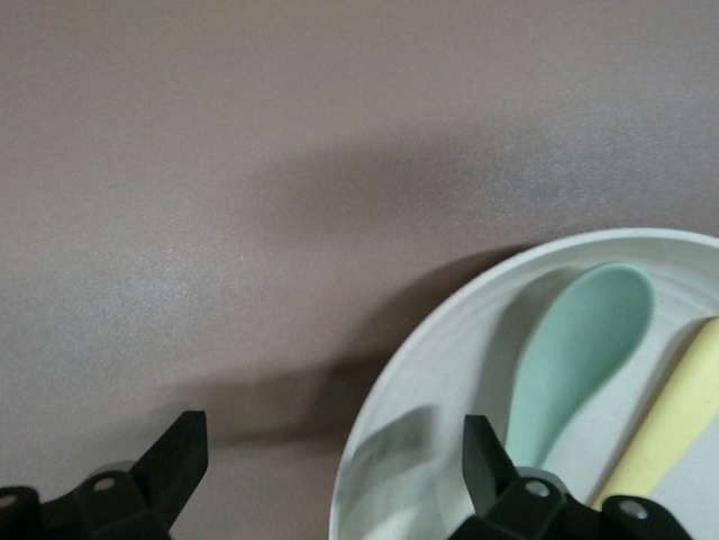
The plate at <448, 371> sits 6.3 inches from the camera.
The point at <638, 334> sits 5.9 inches from the camera.
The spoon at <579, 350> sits 6.0 inches from the camera.
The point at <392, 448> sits 6.2 inches from the camera.
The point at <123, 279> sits 5.9 inches from the camera.
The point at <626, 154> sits 6.3 inches from the camera.
